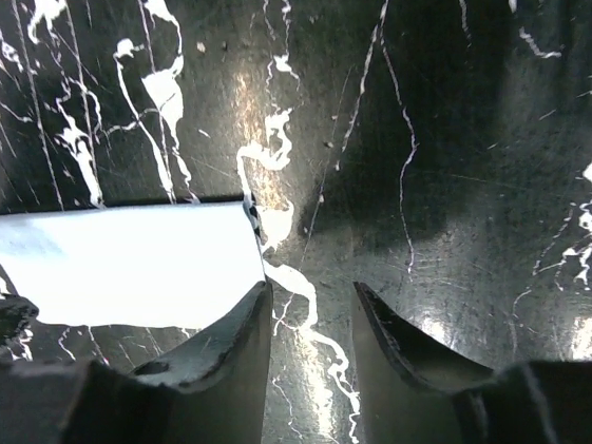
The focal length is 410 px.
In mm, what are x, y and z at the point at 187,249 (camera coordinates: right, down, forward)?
(-47, 12, 183)

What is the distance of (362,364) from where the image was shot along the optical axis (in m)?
0.119

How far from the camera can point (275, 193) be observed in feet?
0.525

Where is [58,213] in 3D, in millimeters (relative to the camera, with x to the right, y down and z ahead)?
(-107, -4, 191)

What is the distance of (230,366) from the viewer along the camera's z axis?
0.260 feet

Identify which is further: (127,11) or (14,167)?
(14,167)

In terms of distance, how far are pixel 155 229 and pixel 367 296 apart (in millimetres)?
105

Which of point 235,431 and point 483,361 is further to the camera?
point 483,361

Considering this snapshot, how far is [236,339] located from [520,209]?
108 mm

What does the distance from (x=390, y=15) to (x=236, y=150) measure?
0.069 m

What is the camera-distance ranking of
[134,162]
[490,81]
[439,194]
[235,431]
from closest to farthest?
[235,431] → [490,81] → [439,194] → [134,162]

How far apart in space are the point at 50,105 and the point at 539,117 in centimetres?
17.7

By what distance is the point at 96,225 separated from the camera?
0.620 ft

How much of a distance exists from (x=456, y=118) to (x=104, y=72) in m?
0.125

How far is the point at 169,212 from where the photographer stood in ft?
0.577

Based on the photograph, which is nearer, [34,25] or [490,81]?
[490,81]

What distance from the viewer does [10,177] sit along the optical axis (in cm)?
18.9

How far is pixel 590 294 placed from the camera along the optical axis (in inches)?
5.81

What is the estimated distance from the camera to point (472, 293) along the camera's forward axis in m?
0.160

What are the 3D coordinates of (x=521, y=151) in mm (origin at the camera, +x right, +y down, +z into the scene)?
(73, -23, 131)

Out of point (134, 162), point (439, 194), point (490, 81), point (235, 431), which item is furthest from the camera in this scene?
point (134, 162)

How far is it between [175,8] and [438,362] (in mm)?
132

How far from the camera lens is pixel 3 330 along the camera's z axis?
0.170 meters
